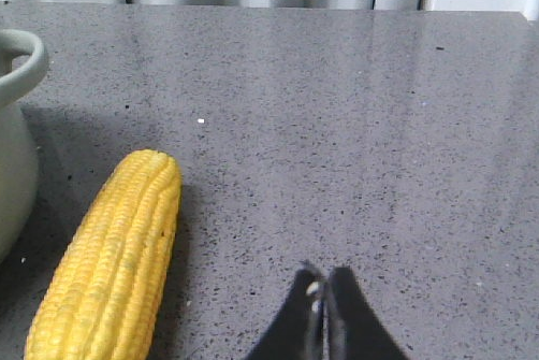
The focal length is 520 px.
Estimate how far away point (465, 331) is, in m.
0.281
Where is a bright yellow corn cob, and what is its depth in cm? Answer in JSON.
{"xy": [88, 344], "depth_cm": 21.7}
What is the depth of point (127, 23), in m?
0.583
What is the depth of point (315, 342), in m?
0.083
